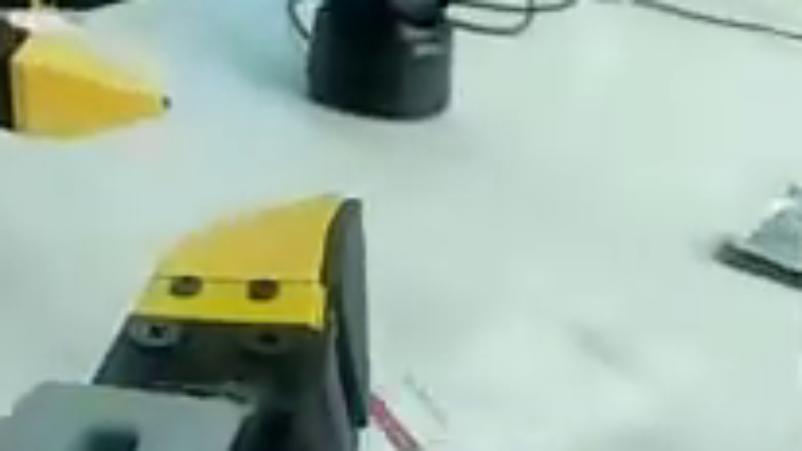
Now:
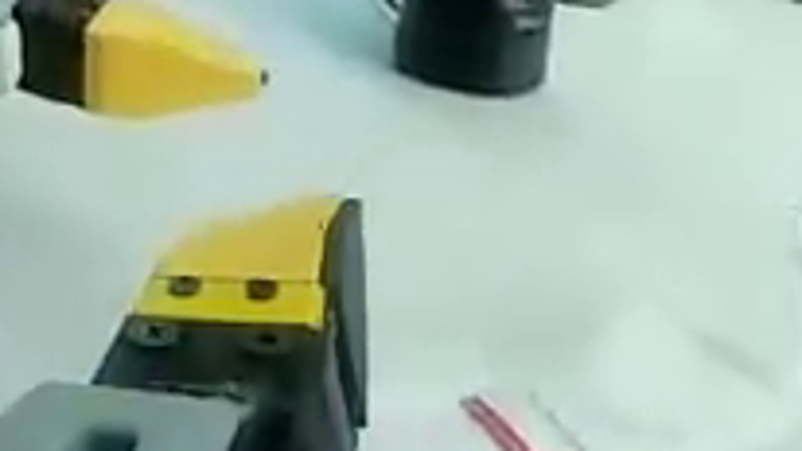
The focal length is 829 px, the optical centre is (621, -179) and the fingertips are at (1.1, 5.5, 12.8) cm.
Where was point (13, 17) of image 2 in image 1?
out of view
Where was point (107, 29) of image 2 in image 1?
[32, 61]
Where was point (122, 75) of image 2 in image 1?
[46, 102]
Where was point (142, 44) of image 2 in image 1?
[62, 75]
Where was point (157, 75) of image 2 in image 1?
[77, 102]
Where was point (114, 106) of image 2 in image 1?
[40, 130]
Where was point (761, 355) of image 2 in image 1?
[640, 349]
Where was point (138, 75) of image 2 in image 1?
[60, 102]
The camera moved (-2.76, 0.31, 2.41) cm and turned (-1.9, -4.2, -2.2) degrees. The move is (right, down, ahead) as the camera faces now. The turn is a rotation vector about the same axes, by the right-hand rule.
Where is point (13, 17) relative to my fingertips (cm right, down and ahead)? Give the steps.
Match in image 1: out of view, so can't triangulate
Depth ≈ 16.2 cm
Right of the camera ≈ -15.3 cm
Down from the camera ≈ 4.9 cm
From the fingertips = (right, down, depth) − fingertips = (-15.3, 4.9, 16.2) − (1.1, 5.5, 12.8) = (-16.4, -0.6, 3.4) cm
Would closing now pinch that exact spot? no
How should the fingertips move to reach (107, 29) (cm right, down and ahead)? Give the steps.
Match in image 1: (32, 61)
Lens distortion: too large to triangulate
Depth ≈ 17.3 cm
Right of the camera ≈ -12.9 cm
Down from the camera ≈ 5.2 cm
From the fingertips = (right, down, depth) − fingertips = (-12.9, 5.2, 17.3) − (1.1, 5.5, 12.8) = (-14.0, -0.3, 4.5) cm
Would closing now pinch that exact spot? no
